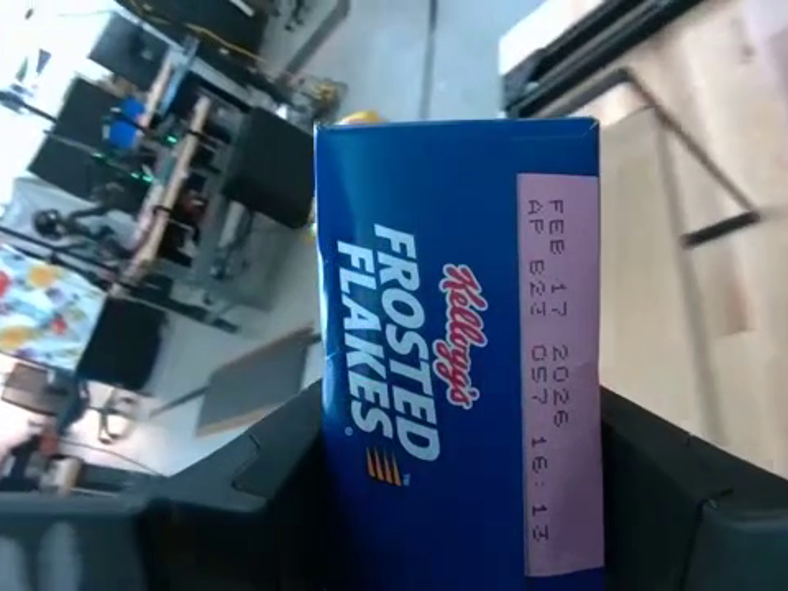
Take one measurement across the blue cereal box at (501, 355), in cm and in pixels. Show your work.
Real size ≈ 3.8 cm
Edges: (328, 357), (597, 354)
Size in the image = √((597 - 328)² + (357 - 354)²) = 269 px
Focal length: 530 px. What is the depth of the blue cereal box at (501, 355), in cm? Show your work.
Distance from the camera = focal length · real size / size in the image = 530 · 3.8 / 269 = 7.5 cm
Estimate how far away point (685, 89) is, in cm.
47.4
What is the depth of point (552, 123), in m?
0.074
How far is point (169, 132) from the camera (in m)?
3.607
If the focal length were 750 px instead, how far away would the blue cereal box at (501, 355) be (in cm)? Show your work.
Distance from the camera = focal length · real size / size in the image = 750 · 3.8 / 269 = 10.6 cm
